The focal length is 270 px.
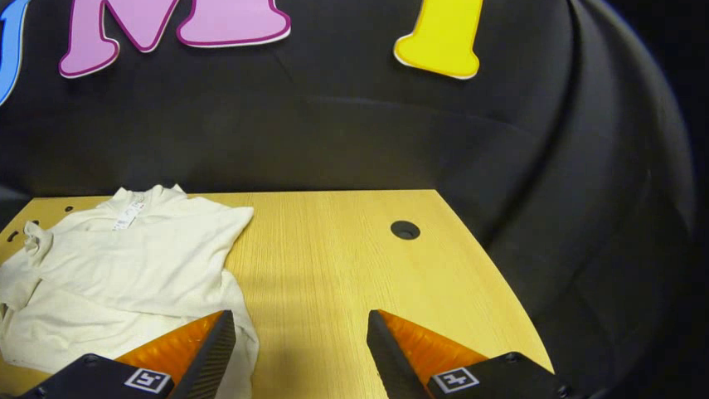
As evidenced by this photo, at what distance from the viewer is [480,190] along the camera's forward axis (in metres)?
0.60

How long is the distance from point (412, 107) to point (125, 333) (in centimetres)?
57.4

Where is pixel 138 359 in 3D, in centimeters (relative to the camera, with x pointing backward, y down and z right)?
(-6.2, 7.7, -8.3)

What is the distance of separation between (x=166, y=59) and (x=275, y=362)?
1.520 feet

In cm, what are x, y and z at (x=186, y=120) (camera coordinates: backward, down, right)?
(-34.2, -14.6, -25.9)

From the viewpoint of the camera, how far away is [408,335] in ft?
0.37

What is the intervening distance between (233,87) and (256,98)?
0.04 metres

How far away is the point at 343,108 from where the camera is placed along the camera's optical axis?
0.40 metres

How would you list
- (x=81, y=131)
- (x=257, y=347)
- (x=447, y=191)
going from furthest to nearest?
(x=447, y=191) > (x=81, y=131) > (x=257, y=347)

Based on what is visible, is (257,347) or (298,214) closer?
(257,347)

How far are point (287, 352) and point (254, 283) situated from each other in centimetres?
12.3

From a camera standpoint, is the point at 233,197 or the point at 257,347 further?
the point at 233,197

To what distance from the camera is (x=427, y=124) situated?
463mm

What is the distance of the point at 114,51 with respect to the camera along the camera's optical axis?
0.20 metres

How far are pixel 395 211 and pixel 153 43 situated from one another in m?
0.52

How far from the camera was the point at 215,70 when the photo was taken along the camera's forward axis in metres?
0.29

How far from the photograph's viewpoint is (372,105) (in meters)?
0.41

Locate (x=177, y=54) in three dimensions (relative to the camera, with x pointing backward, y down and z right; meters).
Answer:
(-0.250, -0.231, -0.224)

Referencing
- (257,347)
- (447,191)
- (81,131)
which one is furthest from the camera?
(447,191)

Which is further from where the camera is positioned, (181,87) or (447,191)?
(447,191)

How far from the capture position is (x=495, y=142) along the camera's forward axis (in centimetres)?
52.4

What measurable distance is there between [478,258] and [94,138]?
0.73 m

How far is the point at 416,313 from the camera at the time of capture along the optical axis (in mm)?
318
